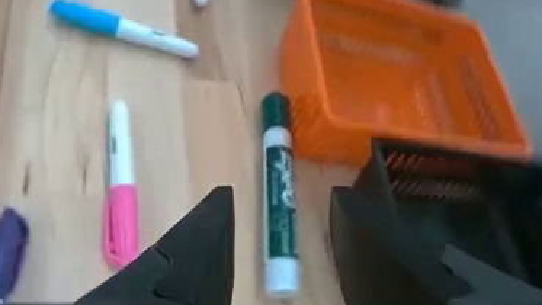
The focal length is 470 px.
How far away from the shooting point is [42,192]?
216 millimetres

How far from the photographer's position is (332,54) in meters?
0.342

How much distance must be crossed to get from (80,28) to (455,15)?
0.261 m

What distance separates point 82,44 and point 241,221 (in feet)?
0.447

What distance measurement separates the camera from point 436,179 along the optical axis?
30.0 centimetres

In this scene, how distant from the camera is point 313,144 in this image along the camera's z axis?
0.275m

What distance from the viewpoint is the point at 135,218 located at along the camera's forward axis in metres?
0.222

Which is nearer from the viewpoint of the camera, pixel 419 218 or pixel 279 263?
pixel 279 263

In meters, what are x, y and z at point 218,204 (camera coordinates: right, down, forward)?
(-0.011, 0.010, 0.095)

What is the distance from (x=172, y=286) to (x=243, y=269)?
0.615 feet

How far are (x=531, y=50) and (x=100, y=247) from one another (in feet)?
8.427

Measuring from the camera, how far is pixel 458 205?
33.1 cm

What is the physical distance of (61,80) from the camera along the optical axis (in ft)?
0.806

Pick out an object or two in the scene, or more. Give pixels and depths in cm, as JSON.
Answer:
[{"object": "green marker", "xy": [276, 190], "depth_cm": 25.6}, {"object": "pink marker", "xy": [119, 202], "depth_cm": 22.1}, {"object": "orange bin", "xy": [397, 76], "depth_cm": 36.8}]

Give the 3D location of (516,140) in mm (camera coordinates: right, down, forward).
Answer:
(156, -8, 311)

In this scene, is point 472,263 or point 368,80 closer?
point 472,263

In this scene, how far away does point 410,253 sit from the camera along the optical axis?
74 millimetres

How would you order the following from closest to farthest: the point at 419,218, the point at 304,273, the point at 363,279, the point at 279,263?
the point at 363,279 < the point at 279,263 < the point at 304,273 < the point at 419,218
